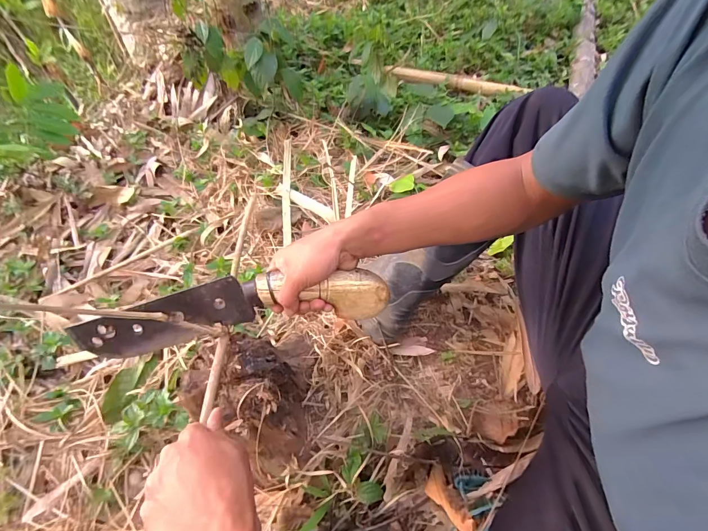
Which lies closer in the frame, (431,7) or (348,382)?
(348,382)

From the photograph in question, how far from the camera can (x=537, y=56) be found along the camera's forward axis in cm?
143.5

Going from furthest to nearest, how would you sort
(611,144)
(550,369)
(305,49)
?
(305,49)
(550,369)
(611,144)

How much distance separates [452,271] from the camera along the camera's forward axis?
623 millimetres

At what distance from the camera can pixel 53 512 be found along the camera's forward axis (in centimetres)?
57.5

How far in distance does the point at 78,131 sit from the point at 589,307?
1.713 metres

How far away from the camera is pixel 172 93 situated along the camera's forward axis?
1.376 metres

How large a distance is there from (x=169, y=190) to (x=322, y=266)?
2.949 feet

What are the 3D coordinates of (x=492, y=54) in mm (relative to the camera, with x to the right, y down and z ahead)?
(531, -812, 1389)

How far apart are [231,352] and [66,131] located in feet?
4.537

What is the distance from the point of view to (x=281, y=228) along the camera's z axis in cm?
93.6

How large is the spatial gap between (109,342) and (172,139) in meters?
0.975

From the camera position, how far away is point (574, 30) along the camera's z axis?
5.024 feet

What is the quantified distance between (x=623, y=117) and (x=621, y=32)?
180.8 centimetres

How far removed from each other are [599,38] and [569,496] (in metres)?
1.889

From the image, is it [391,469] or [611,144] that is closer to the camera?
[611,144]

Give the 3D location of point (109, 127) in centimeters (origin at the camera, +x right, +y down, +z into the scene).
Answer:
(-93.3, -52.7, 137.8)

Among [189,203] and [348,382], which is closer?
[348,382]

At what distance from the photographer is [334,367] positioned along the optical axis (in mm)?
622

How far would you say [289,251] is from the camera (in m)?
0.419

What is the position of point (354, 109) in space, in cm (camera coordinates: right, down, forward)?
(0.3, -52.3, 121.1)

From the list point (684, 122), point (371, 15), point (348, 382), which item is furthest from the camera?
point (371, 15)

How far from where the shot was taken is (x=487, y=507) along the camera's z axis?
50.7 cm
